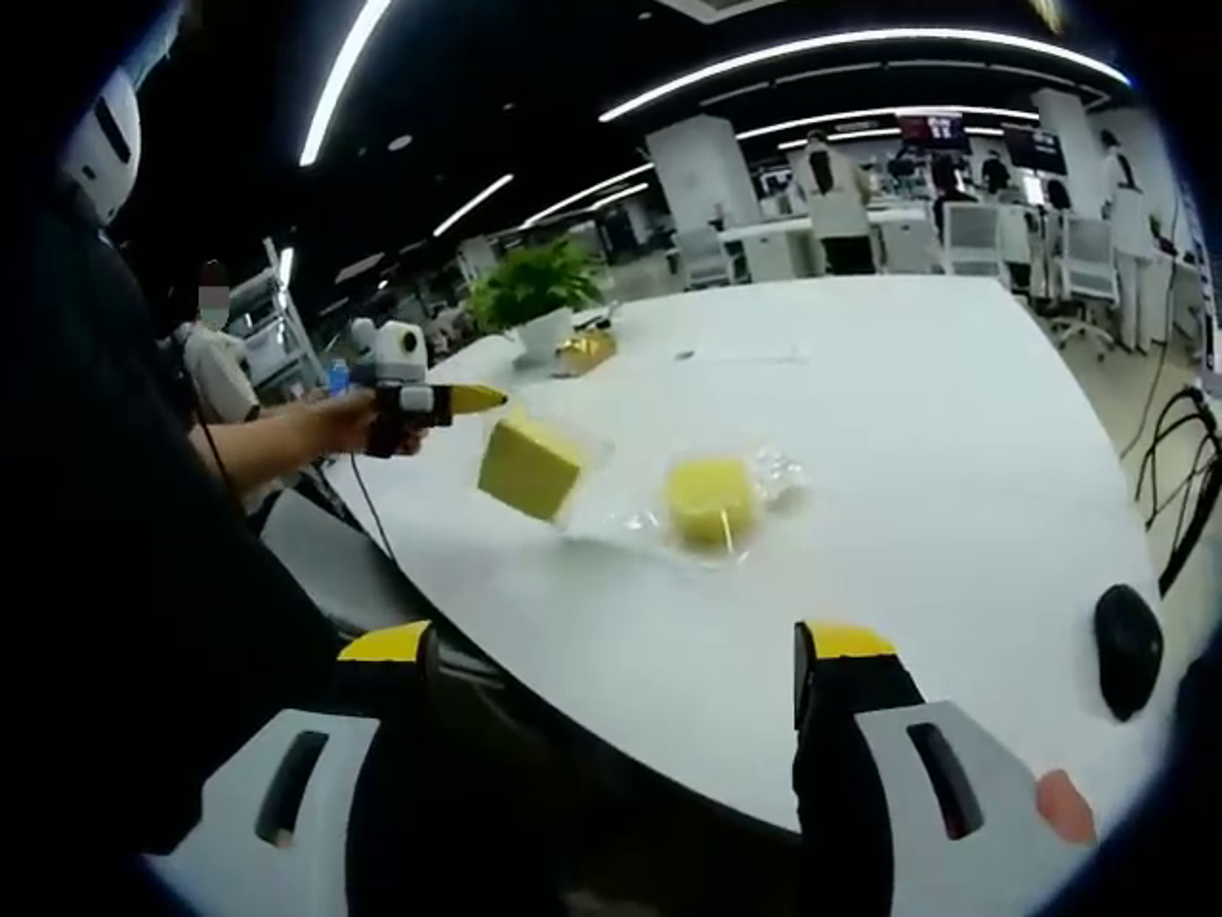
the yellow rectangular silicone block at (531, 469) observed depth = 33 centimeters
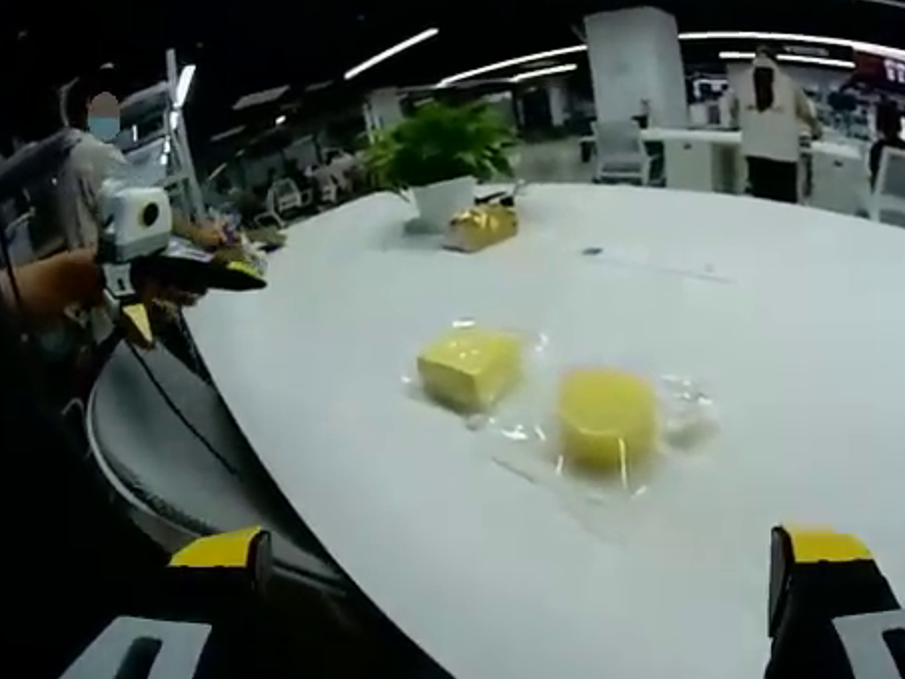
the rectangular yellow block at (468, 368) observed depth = 38 centimeters
